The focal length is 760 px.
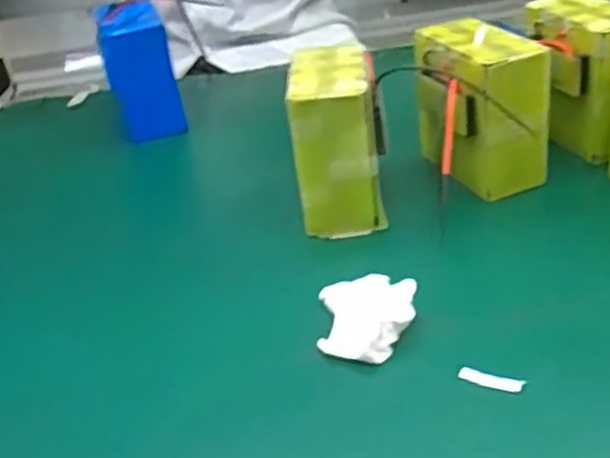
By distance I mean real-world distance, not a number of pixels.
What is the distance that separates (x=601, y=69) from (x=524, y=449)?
40.9cm

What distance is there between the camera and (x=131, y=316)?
706mm

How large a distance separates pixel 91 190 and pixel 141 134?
9.6 cm

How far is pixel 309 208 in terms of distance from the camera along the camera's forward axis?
72.6 cm

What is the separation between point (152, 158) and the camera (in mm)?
1069

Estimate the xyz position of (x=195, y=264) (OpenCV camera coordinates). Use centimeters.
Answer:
(-11.5, 3.7, 81.4)

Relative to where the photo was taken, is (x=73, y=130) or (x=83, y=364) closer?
(x=83, y=364)

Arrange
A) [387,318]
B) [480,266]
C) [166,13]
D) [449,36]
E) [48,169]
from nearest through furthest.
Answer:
[387,318], [480,266], [449,36], [48,169], [166,13]

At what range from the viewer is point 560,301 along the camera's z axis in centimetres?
61.9

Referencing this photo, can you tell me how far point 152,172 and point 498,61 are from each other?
523mm

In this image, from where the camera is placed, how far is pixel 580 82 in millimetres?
763

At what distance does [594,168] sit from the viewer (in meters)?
0.795

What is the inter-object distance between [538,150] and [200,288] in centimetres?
35.8

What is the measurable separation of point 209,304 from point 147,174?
0.371 meters

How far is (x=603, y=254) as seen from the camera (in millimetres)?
665

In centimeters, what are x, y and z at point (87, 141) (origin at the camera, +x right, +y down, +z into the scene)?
(-30.4, -12.2, 108.4)

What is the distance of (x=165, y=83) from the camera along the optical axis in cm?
95.9

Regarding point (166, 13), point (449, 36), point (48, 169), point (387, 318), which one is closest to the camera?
point (387, 318)

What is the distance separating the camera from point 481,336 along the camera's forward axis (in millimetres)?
591

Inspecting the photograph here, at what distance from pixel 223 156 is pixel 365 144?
403 mm

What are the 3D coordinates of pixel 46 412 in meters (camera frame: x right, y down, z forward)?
(-0.196, 0.140, 0.591)

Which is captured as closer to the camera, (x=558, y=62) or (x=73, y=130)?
(x=558, y=62)

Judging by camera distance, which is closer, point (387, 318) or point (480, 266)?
point (387, 318)
